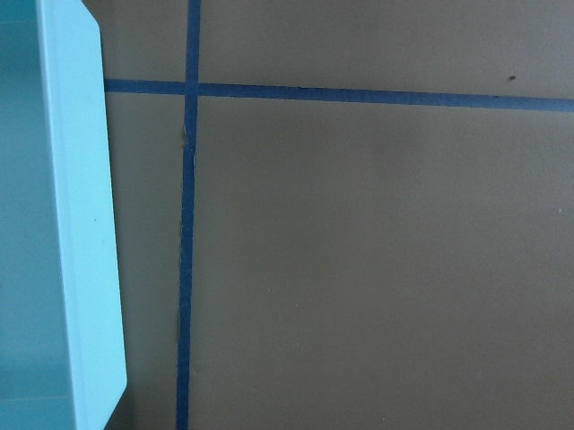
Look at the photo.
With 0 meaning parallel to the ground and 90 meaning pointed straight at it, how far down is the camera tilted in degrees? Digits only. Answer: 86
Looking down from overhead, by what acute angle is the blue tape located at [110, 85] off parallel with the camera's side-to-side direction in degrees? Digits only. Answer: 2
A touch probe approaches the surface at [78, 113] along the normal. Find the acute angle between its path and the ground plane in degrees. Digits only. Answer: 6
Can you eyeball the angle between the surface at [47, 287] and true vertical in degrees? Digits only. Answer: 90
